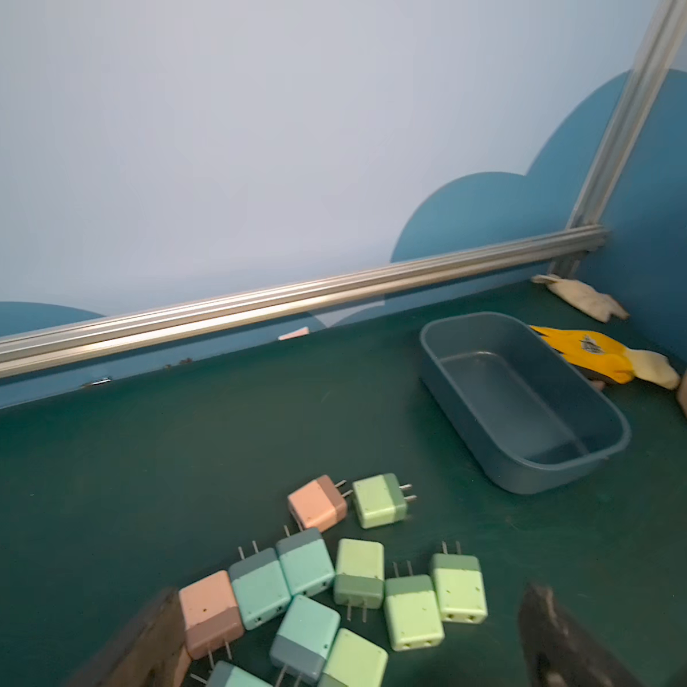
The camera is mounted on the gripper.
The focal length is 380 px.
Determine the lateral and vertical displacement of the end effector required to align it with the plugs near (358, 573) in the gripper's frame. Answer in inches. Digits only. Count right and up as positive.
(0.2, -7.7)

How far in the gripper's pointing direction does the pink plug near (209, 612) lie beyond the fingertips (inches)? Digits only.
4.6

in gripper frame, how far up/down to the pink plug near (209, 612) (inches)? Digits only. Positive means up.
-7.7

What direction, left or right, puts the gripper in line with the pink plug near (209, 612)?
left

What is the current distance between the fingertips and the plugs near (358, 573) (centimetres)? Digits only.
24.5

